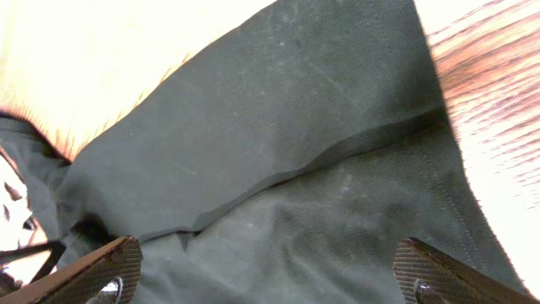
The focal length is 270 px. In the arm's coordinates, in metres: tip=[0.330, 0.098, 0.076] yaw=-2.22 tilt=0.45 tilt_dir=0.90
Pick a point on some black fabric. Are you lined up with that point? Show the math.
Black fabric: at (308, 92)
Spot straight below the gripper: (330, 156)
Gap right in the image ≈ -0.017 m
Gap up in the image ≈ 0.037 m
Image right, in the arm's axes = (cos(yaw), sin(yaw)) = (cos(-2.22), sin(-2.22)) = (-0.605, -0.797)
Image up, in the arm's axes = (-sin(yaw), cos(yaw)) = (0.797, -0.605)
Move = gap right × image right + gap up × image up = -0.017 × (-0.605, -0.797) + 0.037 × (0.797, -0.605) = (0.040, -0.009) m
New position = tip + move = (0.330, 0.098) + (0.040, -0.009) = (0.370, 0.089) m
Length of the move = √(0.040² + (-0.009)²) = 0.041 m
Lined up (within 0.02 m)? 0.041 ≥ 0.02, so no
